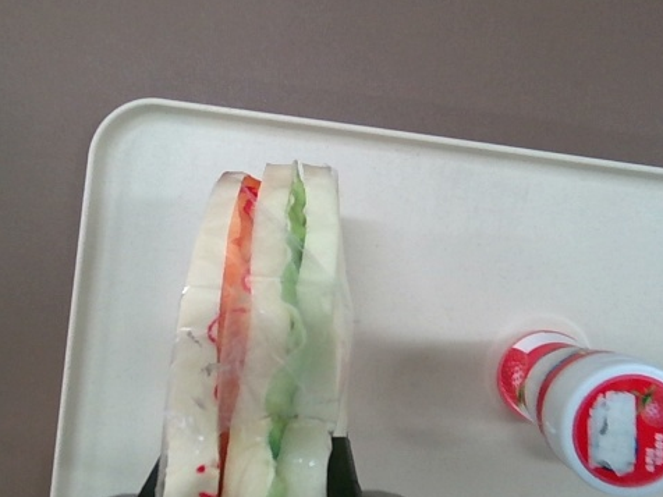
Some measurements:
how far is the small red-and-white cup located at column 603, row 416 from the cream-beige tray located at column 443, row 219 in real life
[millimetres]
122 mm
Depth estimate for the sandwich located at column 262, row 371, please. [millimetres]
153 mm
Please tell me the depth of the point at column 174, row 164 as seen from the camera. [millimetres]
286 mm
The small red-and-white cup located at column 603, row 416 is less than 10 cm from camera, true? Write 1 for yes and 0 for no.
0
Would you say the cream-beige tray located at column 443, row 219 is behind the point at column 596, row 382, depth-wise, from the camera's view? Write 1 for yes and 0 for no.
1
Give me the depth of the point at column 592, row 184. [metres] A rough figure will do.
0.30 m
